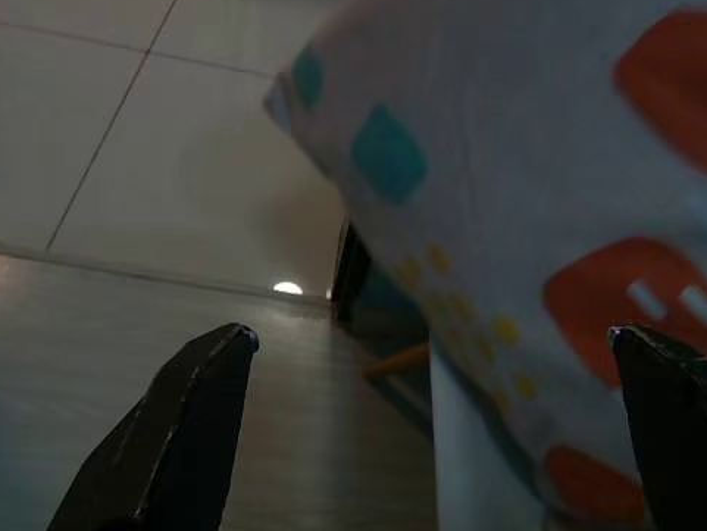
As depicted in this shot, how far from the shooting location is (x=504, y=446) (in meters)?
0.392

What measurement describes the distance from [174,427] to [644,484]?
7.4 cm

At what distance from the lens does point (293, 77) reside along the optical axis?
1.422ft

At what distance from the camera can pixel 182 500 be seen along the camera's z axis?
7.7cm

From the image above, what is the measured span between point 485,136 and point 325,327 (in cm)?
69.7

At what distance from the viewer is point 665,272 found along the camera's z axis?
248 millimetres

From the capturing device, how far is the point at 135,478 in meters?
0.071

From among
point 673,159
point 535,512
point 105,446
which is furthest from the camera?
point 535,512

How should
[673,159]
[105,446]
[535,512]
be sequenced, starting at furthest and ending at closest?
[535,512], [673,159], [105,446]

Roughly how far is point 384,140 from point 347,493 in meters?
0.600

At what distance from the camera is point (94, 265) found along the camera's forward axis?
970mm

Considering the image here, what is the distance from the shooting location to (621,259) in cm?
25.8

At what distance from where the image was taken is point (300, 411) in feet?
2.818

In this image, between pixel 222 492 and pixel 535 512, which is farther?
pixel 535 512

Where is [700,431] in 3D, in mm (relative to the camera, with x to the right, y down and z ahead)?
(48, 23, 79)

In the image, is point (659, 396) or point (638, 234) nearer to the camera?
point (659, 396)

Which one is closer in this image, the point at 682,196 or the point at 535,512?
the point at 682,196

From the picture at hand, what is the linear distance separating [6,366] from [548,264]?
0.820m

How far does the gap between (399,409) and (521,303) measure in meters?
0.616

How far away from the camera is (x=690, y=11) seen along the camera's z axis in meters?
0.217

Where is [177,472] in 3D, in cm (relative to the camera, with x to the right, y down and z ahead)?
(-2.2, 2.6, 7.6)

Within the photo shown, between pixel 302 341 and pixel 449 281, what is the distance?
609 mm

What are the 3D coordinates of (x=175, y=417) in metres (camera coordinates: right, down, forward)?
(-0.023, 0.020, 0.080)
